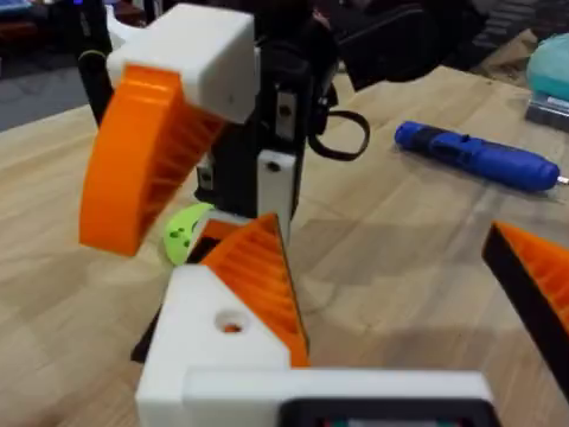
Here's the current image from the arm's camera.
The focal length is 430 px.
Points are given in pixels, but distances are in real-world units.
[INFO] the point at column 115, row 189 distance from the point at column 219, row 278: 4 cm
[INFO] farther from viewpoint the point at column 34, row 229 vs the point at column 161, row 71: The point at column 34, row 229
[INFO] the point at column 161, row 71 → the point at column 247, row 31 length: 4 cm
